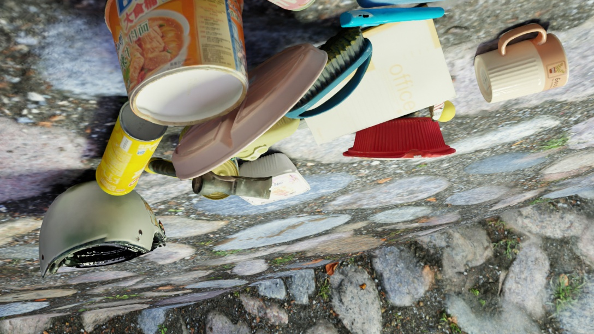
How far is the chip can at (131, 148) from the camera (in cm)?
76.9
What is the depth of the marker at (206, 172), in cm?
101.5
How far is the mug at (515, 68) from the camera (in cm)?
75.4
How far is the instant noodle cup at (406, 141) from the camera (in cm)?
88.6
